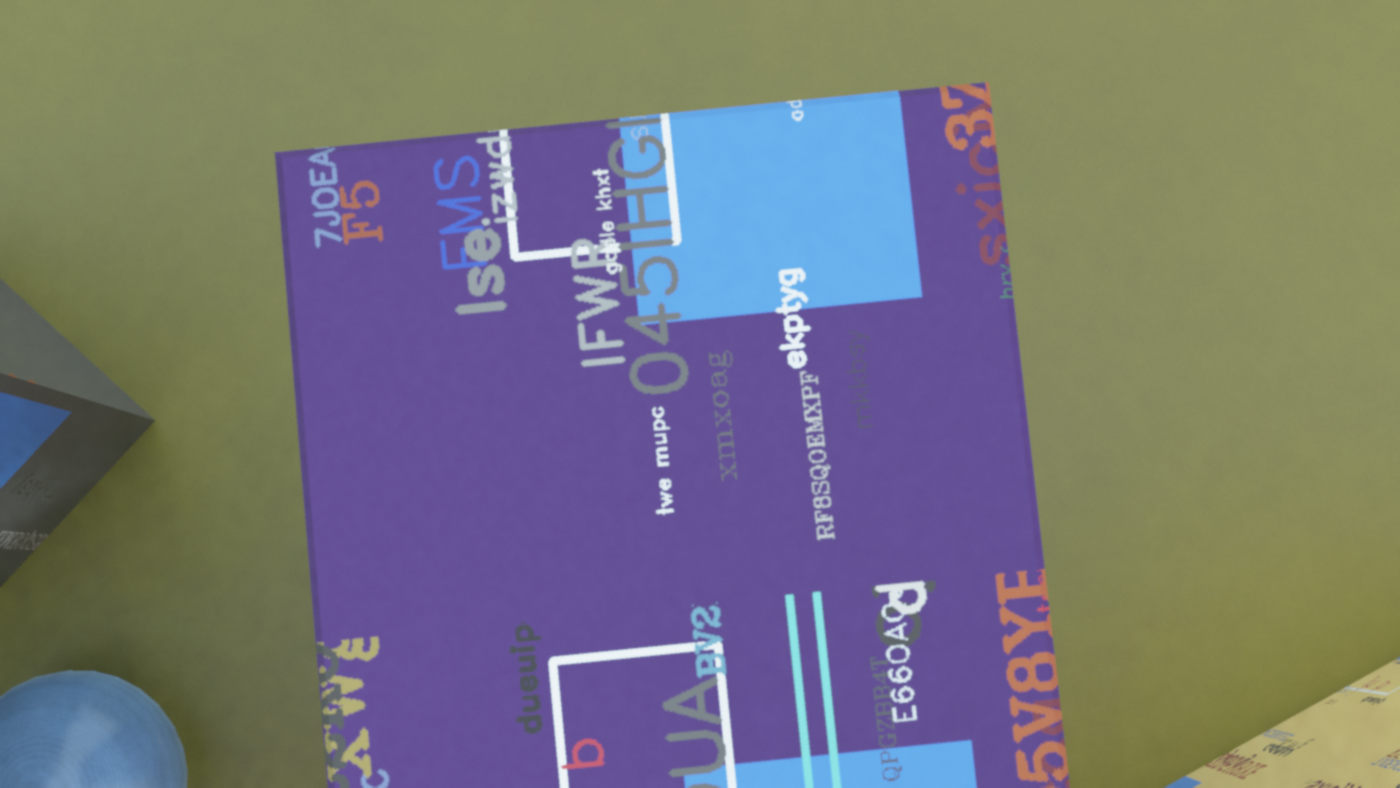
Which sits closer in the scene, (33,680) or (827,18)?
(33,680)

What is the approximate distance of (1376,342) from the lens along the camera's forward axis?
38.3cm

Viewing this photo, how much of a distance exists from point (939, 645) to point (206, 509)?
0.701 ft

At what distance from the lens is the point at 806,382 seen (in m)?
0.200

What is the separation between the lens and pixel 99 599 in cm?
37.8

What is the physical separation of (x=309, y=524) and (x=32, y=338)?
0.553ft

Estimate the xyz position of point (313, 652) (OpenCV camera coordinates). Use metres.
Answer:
(-0.069, 0.046, 0.378)

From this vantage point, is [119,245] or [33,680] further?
[119,245]

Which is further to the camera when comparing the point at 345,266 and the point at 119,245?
the point at 119,245

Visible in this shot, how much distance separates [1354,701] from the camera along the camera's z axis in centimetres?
36.2

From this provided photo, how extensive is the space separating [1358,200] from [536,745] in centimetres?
24.3

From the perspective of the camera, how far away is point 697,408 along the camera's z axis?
200mm

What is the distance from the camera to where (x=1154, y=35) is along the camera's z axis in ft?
1.274

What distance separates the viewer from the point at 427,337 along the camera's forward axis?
0.200 m

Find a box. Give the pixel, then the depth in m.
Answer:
(671, 453), 0.199 m

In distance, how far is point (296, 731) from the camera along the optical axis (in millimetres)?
376

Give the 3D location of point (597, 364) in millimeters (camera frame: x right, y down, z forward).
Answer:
(-10, -3, 200)

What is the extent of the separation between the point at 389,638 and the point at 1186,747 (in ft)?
0.712
